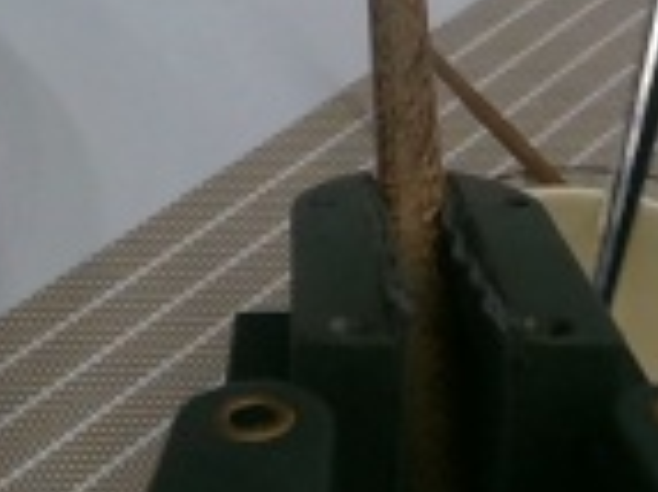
Can you see whether the spot at pixel (259,475) or the spot at pixel (259,204) is farther from the camera?
(A) the spot at pixel (259,475)
(B) the spot at pixel (259,204)
-> (B) the spot at pixel (259,204)
